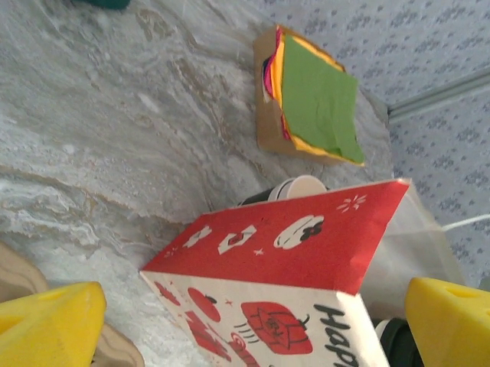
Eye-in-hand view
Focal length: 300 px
Prompt: In a coordinate system for this image where y increases upward, would the brown cup carrier @ (21, 279) get a lower y value than the brown cardboard carrier @ (271, 141)?
Response: yes

Prompt: If the brown cup carrier @ (21, 279) were in the middle of the frame, which direction, right or left, would the camera turn to put the brown cardboard carrier @ (271, 141) there instead?
Response: right

Prompt: For the longest reach from an image edge to the brown cup carrier @ (21, 279), should the arm enter from the left or right edge?
Response: right

Prompt: For an observer way out past the brown cardboard carrier @ (271, 141) and the brown cup carrier @ (21, 279), facing the camera, which would be the background object, the brown cup carrier @ (21, 279) or the brown cardboard carrier @ (271, 141)?
Response: the brown cup carrier

